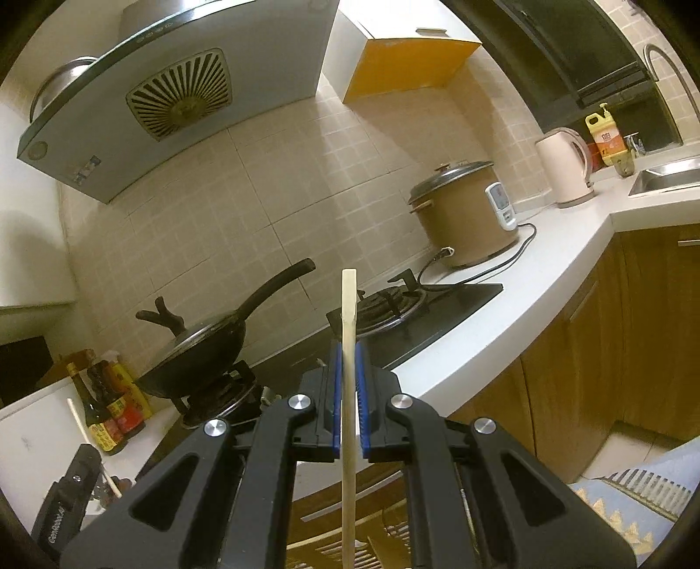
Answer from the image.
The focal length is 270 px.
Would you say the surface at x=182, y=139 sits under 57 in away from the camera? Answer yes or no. yes
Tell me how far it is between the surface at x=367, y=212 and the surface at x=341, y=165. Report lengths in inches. My estimate is 7.2 in.
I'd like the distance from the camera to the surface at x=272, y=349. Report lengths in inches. I'd estimate 31.2 in.
